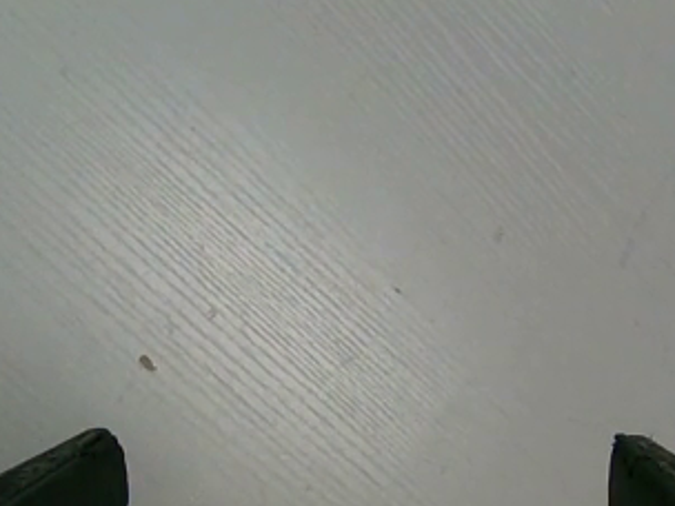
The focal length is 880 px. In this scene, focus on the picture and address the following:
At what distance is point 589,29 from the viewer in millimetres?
390

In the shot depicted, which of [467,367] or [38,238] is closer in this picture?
[38,238]

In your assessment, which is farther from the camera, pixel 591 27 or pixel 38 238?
pixel 591 27

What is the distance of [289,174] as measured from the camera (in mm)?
341

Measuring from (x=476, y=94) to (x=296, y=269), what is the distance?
0.11 metres

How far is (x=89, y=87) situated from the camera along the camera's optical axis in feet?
1.05

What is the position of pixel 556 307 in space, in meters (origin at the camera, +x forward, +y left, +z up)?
(0.370, -0.094, -0.023)

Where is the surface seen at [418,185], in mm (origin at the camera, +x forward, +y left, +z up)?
(357, -33, 27)

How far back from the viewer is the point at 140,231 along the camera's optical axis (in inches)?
12.63

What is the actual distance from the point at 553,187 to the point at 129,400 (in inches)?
7.73

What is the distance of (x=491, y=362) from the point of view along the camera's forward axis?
1.176ft

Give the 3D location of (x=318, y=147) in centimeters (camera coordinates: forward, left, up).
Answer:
(34.5, 0.7, 4.0)

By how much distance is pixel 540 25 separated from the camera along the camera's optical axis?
0.38 metres

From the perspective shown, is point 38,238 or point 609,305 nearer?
point 38,238

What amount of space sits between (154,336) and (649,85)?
24.6cm

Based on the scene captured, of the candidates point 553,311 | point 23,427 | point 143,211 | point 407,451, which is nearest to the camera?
point 23,427

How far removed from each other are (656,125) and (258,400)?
0.720ft

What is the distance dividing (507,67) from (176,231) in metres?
0.16

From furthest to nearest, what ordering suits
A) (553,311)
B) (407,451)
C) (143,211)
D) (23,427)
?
(553,311)
(407,451)
(143,211)
(23,427)

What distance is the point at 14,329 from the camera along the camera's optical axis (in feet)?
1.00

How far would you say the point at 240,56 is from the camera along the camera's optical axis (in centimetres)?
34.0

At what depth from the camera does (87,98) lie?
32.1cm

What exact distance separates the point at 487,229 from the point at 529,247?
2.1cm
